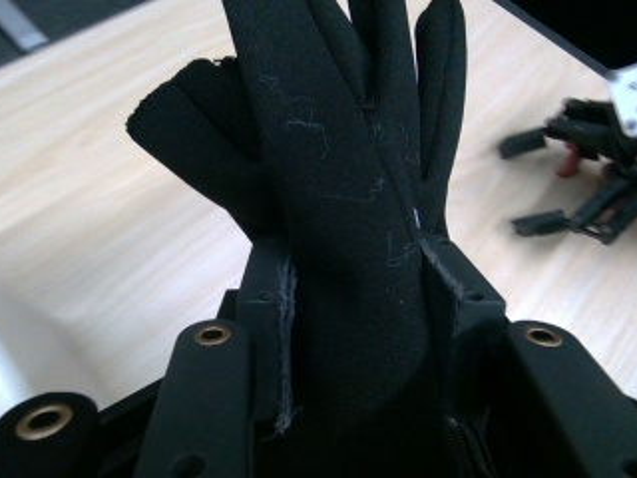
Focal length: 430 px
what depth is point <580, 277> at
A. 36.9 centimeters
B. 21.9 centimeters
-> A. 36.9 centimeters
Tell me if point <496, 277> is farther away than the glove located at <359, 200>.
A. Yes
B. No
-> A. Yes
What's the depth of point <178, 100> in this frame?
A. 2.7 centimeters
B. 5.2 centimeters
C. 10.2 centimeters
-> C. 10.2 centimeters
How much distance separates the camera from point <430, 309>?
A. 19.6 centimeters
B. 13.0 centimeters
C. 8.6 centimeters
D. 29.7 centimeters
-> C. 8.6 centimeters
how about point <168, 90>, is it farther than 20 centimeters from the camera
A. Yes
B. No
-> B. No
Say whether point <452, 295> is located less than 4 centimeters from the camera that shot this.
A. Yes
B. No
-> B. No
